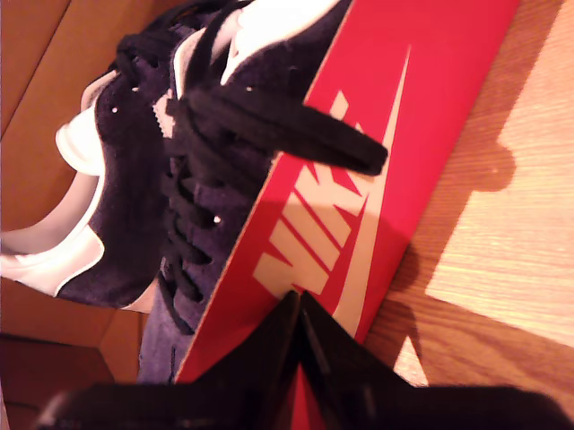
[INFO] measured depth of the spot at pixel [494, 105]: 6.7 in
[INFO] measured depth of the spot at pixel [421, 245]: 6.7 in
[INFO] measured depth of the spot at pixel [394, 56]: 5.2 in
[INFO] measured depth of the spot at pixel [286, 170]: 4.5 in
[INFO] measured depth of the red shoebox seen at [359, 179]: 5.3 in
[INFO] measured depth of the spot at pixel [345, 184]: 5.2 in
